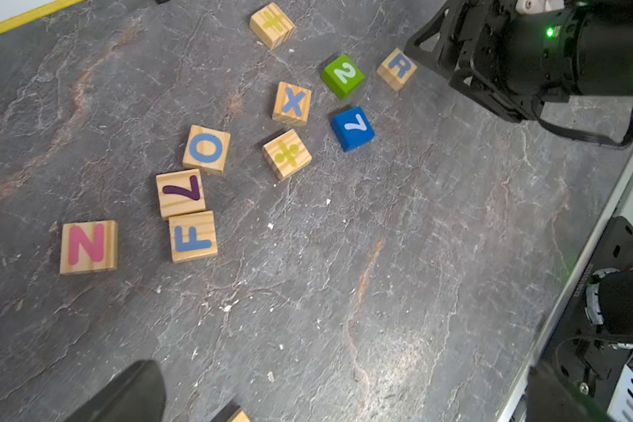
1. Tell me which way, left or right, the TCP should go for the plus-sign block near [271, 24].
Left
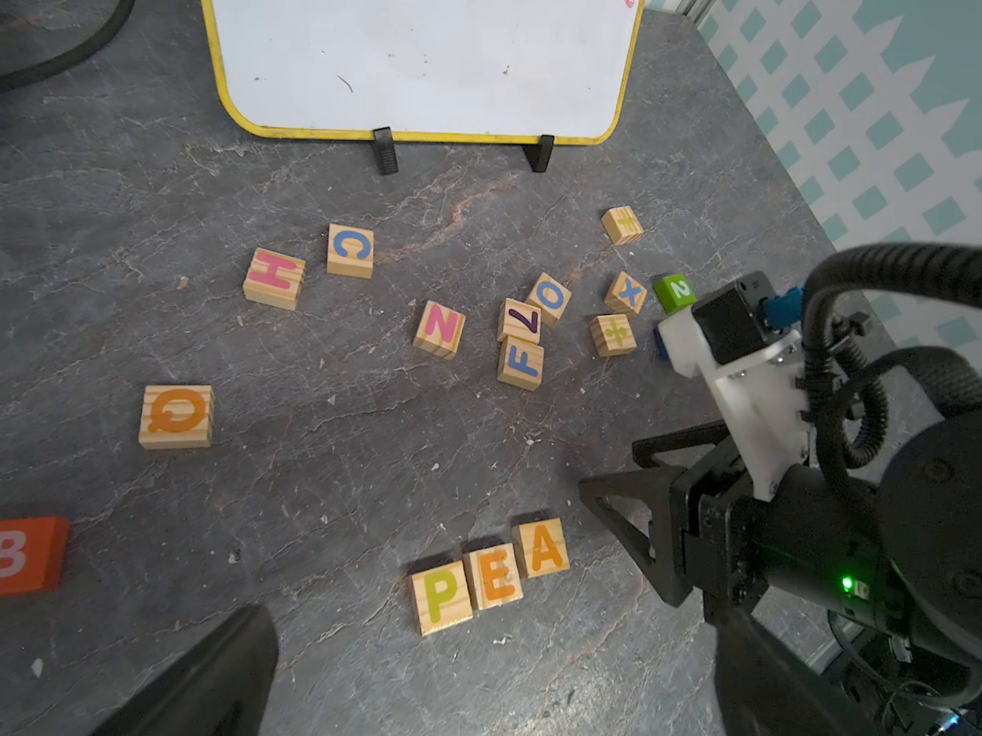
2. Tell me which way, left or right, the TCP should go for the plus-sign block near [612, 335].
Right
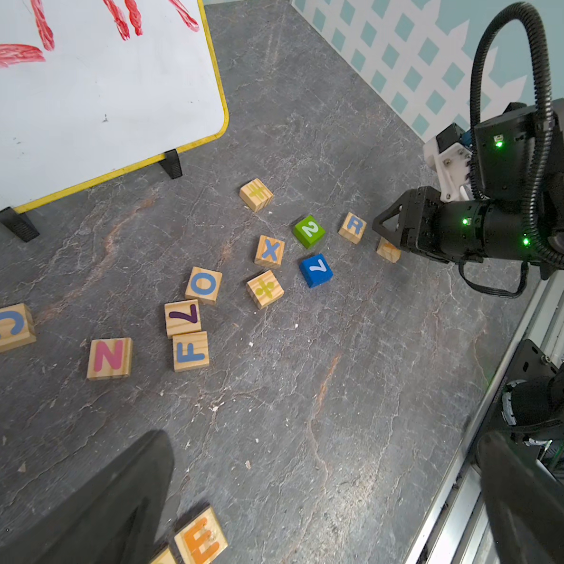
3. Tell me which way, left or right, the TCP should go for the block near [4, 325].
Left
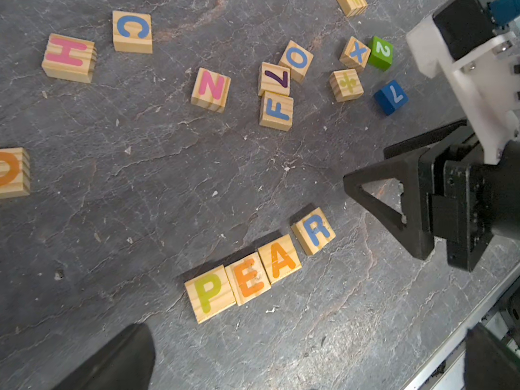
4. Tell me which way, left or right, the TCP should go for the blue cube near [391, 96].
Right
